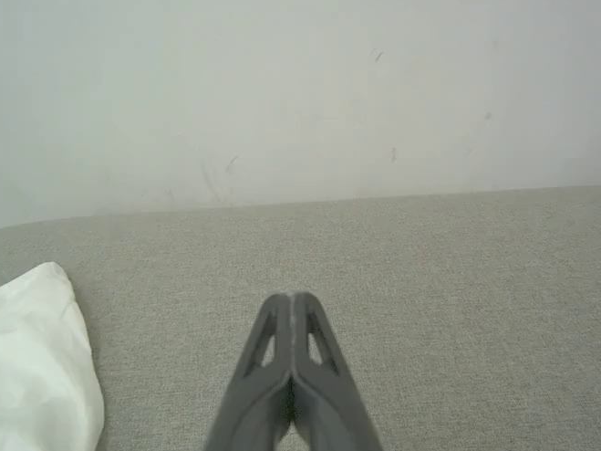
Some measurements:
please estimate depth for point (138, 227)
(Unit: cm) 47.1 cm.
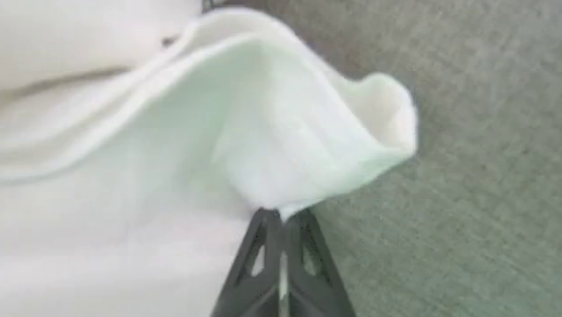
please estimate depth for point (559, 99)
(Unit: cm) 8.9 cm.
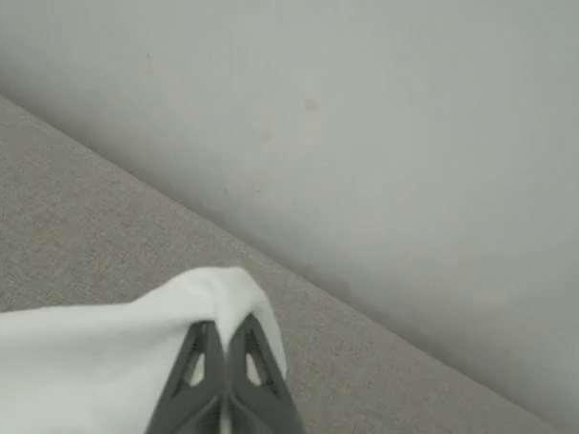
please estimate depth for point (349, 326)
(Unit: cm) 27.6 cm.
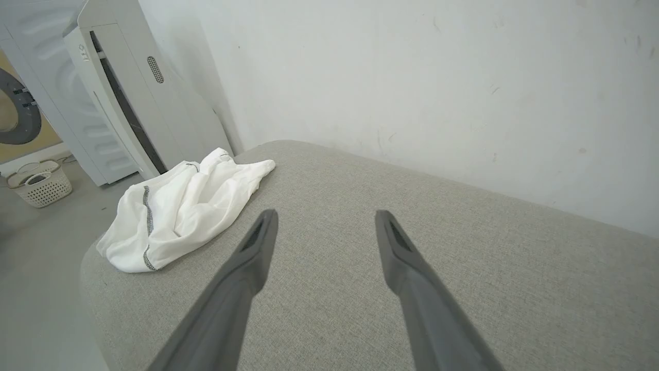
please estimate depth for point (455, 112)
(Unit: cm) 50.5 cm.
